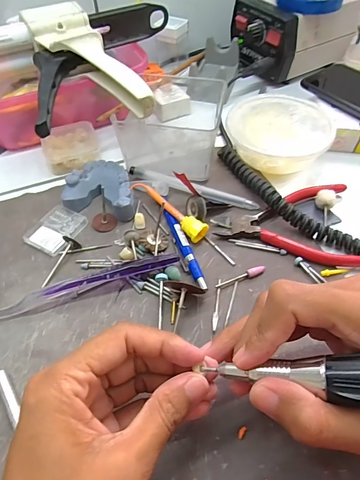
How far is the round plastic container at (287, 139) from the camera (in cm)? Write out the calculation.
Edge pixels: (225, 129), (336, 129)
True size across the view ≈ 11.5 cm
Size in the image = 336 - 225 = 111 px
Focal length ≈ 350 px
Distance = focal length * true size / size in the image = 350 * 11.5 / 111 = 36.3 cm
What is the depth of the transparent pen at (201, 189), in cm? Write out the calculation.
Edge pixels: (133, 171), (257, 209)
True size across the view ≈ 12.3 cm
Size in the image = sqrt((257 - 133)^2 + (209 - 171)^2) = 130 px
Distance = focal length * true size / size in the image = 350 * 12.3 / 130 = 33.1 cm
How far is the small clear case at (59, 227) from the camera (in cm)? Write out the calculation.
Edge pixels: (36, 249), (74, 211)
True size across the view ≈ 4.6 cm
Size in the image = sqrt((74 - 36)^2 + (249 - 211)^2) = 54 px
Distance = focal length * true size / size in the image = 350 * 4.6 / 54 = 29.8 cm
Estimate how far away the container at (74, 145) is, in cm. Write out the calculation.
Edge pixels: (44, 157), (97, 137)
True size across the view ≈ 5.9 cm
Size in the image = sqrt((97 - 44)^2 + (157 - 137)^2) = 57 px
Distance = focal length * true size / size in the image = 350 * 5.9 / 57 = 36.2 cm
